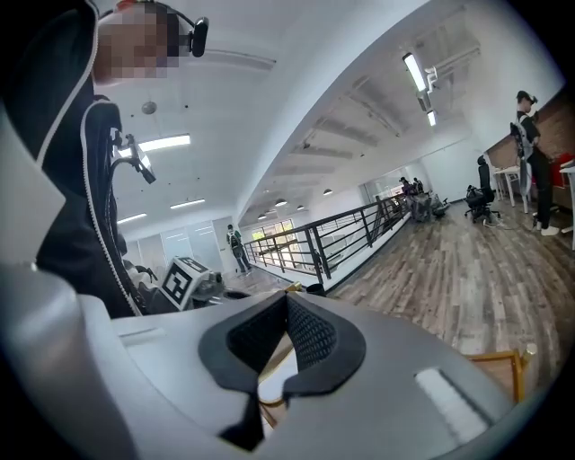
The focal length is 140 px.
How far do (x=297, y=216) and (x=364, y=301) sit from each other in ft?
18.710

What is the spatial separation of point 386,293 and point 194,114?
4.135 metres

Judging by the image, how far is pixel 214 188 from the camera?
5244mm

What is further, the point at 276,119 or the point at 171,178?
the point at 171,178

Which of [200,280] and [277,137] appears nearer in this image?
[200,280]

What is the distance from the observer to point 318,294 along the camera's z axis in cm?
144.8

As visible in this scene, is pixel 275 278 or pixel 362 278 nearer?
pixel 362 278

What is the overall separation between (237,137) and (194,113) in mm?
1231

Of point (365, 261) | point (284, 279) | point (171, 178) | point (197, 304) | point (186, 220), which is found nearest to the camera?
point (197, 304)

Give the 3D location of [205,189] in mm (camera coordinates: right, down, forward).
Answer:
(-3417, -1451, 4987)

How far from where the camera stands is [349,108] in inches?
105.68

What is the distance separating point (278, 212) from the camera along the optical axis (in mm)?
6760

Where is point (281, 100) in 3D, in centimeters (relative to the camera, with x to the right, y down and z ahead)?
(-9.7, -178.0, 154.0)

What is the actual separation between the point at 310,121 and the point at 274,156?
80.4 cm

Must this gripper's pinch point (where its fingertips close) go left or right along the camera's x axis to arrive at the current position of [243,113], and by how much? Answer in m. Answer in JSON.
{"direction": "left", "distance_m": 0.941}

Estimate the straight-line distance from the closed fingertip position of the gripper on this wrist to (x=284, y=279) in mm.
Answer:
2773

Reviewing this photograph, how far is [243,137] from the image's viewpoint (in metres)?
3.045

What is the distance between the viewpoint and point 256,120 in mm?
2308

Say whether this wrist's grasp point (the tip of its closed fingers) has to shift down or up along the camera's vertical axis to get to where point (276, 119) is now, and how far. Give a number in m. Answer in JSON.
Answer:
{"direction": "up", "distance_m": 1.662}

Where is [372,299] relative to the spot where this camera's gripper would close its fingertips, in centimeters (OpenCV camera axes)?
(92.9, 77.5, 113.4)

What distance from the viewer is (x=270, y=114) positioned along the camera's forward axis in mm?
1870

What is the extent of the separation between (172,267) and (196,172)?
4.841 metres

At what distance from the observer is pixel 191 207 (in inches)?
192.77

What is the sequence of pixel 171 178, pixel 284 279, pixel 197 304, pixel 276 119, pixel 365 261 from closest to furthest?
pixel 197 304
pixel 276 119
pixel 365 261
pixel 284 279
pixel 171 178

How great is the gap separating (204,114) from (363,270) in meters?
4.082

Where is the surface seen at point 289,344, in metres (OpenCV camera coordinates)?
(0.004, 0.380, 0.346)

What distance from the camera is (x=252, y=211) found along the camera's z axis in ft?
20.563
